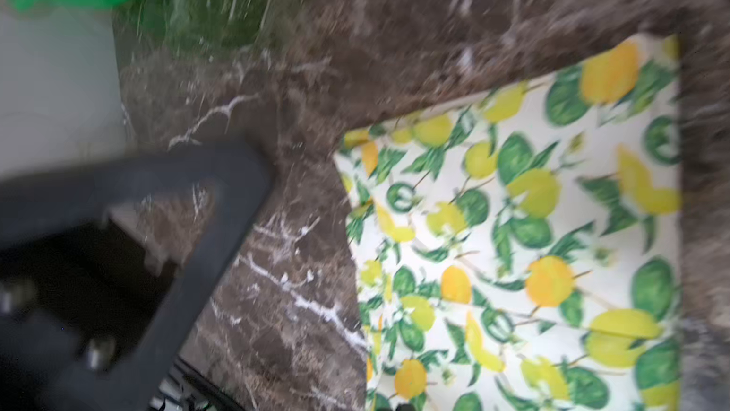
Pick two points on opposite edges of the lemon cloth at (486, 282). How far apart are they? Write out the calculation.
Real size ≈ 18.1 cm
Edges: (356, 284), (680, 280)
Size in pixels = sqrt((680 - 356)^2 + (284 - 280)^2) = 324 px
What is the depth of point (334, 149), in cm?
25.5
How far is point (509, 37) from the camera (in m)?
0.172
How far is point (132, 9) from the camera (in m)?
0.431
